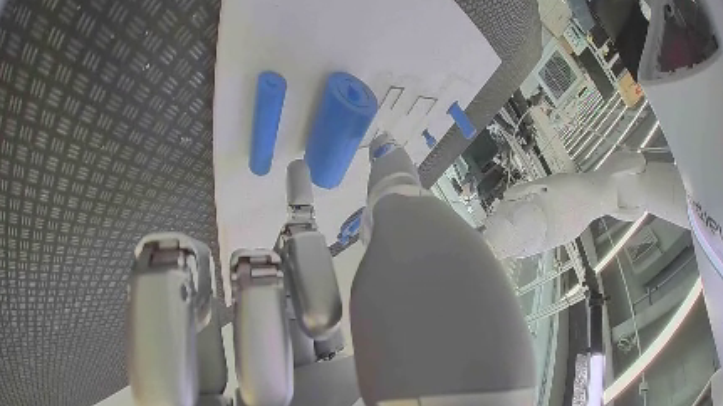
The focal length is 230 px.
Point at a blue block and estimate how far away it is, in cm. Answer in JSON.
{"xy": [270, 89], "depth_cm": 9.2}
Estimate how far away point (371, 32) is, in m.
0.12
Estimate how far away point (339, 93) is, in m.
0.12
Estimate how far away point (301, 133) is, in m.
0.15
